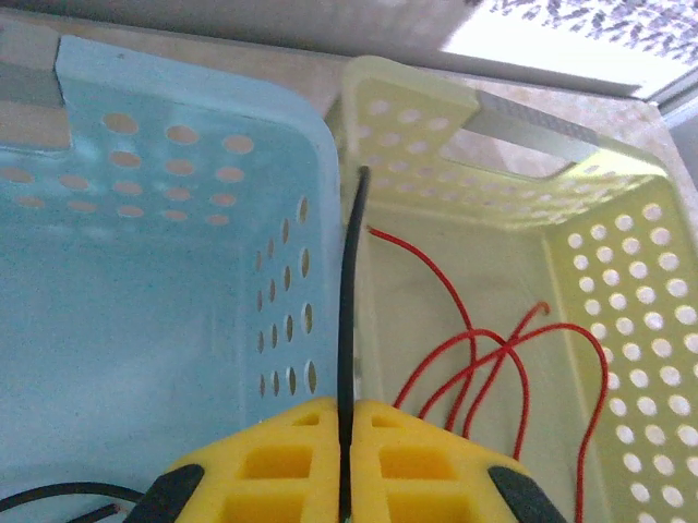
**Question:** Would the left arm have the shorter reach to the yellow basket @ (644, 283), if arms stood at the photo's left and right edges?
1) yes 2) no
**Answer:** 2) no

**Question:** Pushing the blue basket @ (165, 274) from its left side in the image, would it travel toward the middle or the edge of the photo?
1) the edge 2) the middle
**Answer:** 2) the middle

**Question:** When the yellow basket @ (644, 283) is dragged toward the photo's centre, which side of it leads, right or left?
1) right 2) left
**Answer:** 2) left

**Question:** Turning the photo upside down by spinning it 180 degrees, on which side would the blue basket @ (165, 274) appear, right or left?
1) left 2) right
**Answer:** 2) right

